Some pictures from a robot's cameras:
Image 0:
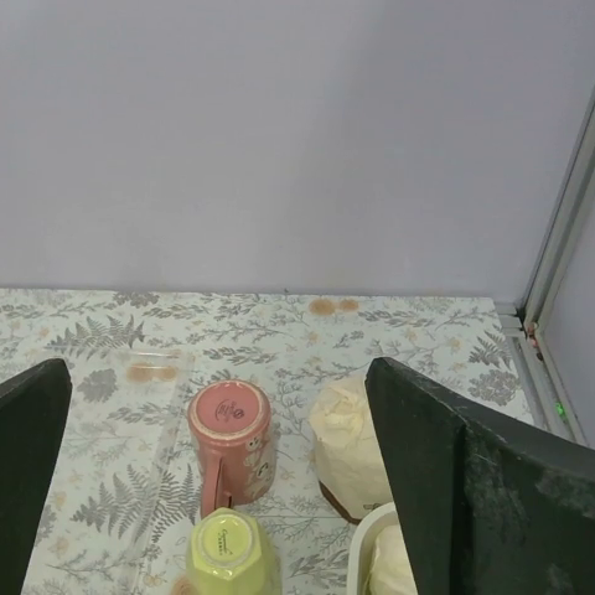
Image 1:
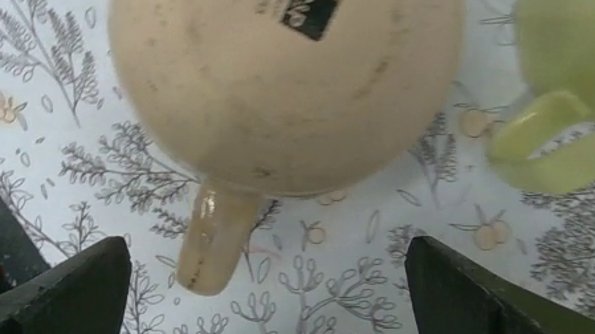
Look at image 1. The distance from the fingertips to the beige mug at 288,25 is 2 in.
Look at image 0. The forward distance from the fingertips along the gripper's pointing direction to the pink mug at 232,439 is 6 in.
